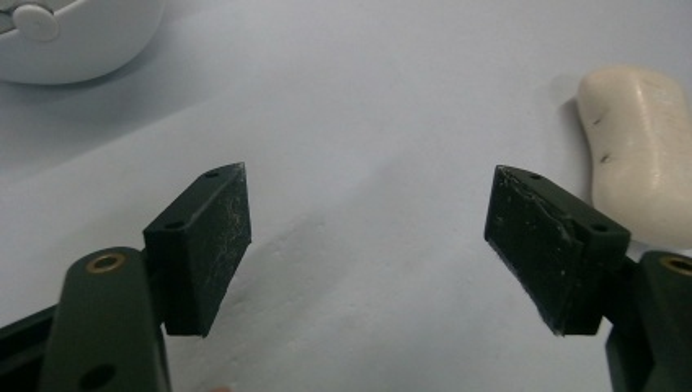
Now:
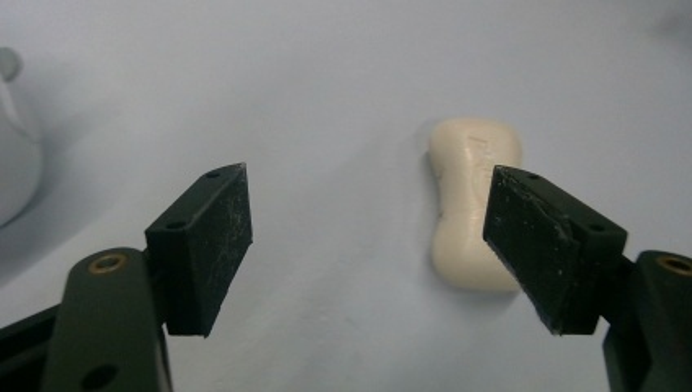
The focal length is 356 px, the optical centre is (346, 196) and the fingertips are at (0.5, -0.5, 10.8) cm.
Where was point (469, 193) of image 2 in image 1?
[649, 134]
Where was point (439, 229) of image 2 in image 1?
[608, 170]
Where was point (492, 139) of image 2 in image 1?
[665, 85]
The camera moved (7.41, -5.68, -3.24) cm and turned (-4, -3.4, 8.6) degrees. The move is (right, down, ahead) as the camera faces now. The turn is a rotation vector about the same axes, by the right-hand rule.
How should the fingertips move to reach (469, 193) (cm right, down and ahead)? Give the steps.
Match in image 1: (649, 134)
Lens distortion: small
Without the rotation = (649, 134) rotated by (4, 3.4, -8.6) degrees = (678, 54)
Disparity in x = 678 - 469 = 209 px
Pixels from centre = 678 - 346 = 332 px
Depth = (focal length · move right - pixels from centre · move ahead) / disparity = (356 · 7.41 - 332 · (-3.24)) / 209 = (2637.96 - (-1075.68)) / 209 = 3713.64 / 209 = 17.8 cm
Right of the camera = (x - centre x) · depth / focal length = (469 - 346) · 17.8 / 356 = 6.2 cm
Down from the camera = (y - centre y) · depth / focal length = (193 - 196) · 17.8 / 356 = -0.2 cm
From the fingertips = (right, down, depth) - fingertips = (6.2, -0.2, 17.8) - (0.5, -0.5, 10.8) = (5.7, 0.3, 7.0) cm
Between the fingers? no
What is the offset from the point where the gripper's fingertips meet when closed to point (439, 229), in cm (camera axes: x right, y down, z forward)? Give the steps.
Match in image 1: (608, 170)
Lens distortion: small
Without the rotation = (608, 170) rotated by (4, 3.4, -8.6) degrees = (636, 100)
Disparity in x = 636 - 439 = 197 px
Pixels from centre = 636 - 346 = 290 px
Depth = (focal length · move right - pixels from centre · move ahead) / disparity = (356 · 7.41 - 290 · (-3.24)) / 197 = (2637.96 - (-939.6)) / 197 = 3577.56 / 197 = 18.2 cm
Right of the camera = (x - centre x) · depth / focal length = (439 - 346) · 18.2 / 356 = 4.8 cm
Down from the camera = (y - centre y) · depth / focal length = (229 - 196) · 18.2 / 356 = 1.7 cm
From the fingertips = (right, down, depth) - fingertips = (4.8, 1.7, 18.2) - (0.5, -0.5, 10.8) = (4.3, 2.2, 7.4) cm
Between the fingers? no
